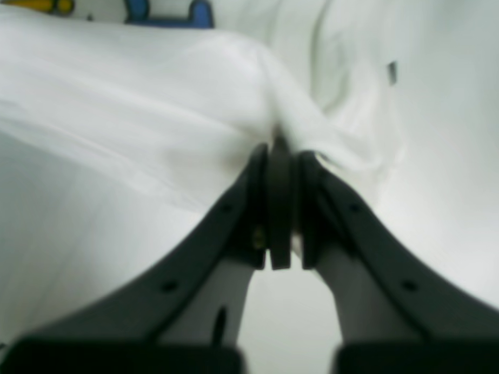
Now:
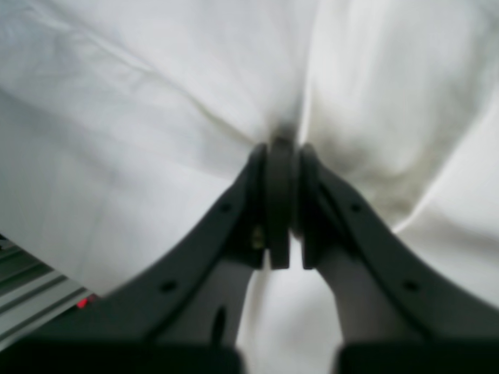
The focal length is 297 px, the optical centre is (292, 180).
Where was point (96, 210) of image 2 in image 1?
[46, 289]
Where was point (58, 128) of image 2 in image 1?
[23, 233]
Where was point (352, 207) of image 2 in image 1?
on the gripper
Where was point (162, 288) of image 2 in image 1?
on the gripper
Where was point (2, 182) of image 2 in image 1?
out of view
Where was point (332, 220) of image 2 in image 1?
on the gripper
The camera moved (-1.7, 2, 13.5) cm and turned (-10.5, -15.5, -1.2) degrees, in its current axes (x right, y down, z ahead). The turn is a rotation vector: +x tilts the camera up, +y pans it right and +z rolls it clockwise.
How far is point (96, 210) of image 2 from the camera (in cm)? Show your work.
Match in image 1: (46, 289)
Lens distortion: small
Without the rotation = (46, 289) rotated by (10.5, 15.5, 1.2) degrees = (165, 215)
Parallax in x = 165 - 96 = 69 px
Pixels from centre = 165 - 292 = -127 px
Depth = (focal length × move right - pixels from centre × move ahead) / parallax = (297 × (-1.7) - (-127) × 13.5) / 69 = (-504.9 - (-1714.5)) / 69 = 1209.6 / 69 = 17.5 cm
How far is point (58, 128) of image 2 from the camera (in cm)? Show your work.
Match in image 1: (23, 233)
Lens distortion: small
Without the rotation = (23, 233) rotated by (10.5, 15.5, 1.2) degrees = (145, 170)
Parallax in x = 145 - 58 = 87 px
Pixels from centre = 145 - 292 = -147 px
Depth = (focal length × move right - pixels from centre × move ahead) / parallax = (297 × (-1.7) - (-147) × 13.5) / 87 = (-504.9 - (-1984.5)) / 87 = 1479.6 / 87 = 17.0 cm
